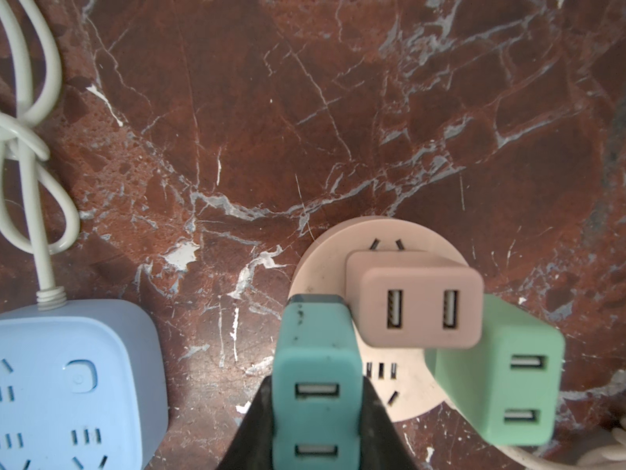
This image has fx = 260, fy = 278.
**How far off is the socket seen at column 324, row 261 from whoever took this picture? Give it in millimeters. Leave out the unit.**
130

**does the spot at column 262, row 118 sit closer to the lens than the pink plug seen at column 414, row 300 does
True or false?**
False.

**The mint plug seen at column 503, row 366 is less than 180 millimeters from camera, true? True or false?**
True.

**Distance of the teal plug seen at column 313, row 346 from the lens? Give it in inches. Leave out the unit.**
3.0

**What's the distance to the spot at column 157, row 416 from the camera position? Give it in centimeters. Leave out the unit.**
15.6

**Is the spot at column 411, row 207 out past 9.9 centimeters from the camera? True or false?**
True.

